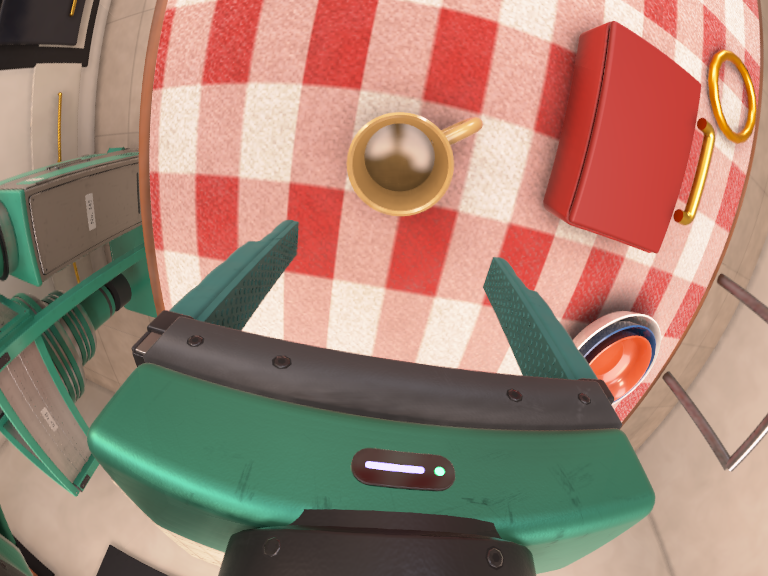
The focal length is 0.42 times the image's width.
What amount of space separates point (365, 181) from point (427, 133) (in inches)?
2.61

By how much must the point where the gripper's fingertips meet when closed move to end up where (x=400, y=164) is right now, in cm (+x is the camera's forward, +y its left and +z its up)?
(7.0, -0.8, 9.1)

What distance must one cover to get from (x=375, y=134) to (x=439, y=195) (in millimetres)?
96

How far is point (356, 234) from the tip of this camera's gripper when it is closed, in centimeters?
11.9

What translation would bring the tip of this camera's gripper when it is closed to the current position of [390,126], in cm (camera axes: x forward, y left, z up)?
(5.4, 0.1, 12.3)

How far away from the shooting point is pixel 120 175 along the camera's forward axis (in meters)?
0.58

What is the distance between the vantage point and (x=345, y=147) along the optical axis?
10.88 inches

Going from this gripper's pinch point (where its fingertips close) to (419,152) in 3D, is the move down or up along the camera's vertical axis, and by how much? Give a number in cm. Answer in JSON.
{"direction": "up", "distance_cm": 10.1}

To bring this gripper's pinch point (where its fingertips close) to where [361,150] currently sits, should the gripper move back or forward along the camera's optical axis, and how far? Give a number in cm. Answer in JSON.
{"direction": "forward", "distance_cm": 4.0}

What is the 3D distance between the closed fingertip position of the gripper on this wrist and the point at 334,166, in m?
0.13

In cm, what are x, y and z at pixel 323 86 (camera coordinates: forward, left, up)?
(24.9, 5.5, 18.5)

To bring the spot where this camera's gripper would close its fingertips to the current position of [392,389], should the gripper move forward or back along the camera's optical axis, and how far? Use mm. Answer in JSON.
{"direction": "back", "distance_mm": 136}

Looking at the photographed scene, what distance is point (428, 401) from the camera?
0.07 m

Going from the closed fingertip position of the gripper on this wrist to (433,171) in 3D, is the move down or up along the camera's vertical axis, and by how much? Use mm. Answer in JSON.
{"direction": "up", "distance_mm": 82}

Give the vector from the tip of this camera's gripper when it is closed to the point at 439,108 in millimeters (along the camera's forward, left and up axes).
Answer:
(49, -44, 141)

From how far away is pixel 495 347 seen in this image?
376 millimetres

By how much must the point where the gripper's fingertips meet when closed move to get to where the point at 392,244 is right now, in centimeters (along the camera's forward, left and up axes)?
(11.3, -0.2, 2.2)

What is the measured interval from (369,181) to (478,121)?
10.6 centimetres

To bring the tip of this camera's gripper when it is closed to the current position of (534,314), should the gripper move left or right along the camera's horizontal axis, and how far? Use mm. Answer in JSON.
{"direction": "right", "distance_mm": 65}

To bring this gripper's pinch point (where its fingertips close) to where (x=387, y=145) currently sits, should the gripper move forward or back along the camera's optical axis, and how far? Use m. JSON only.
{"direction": "forward", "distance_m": 0.062}
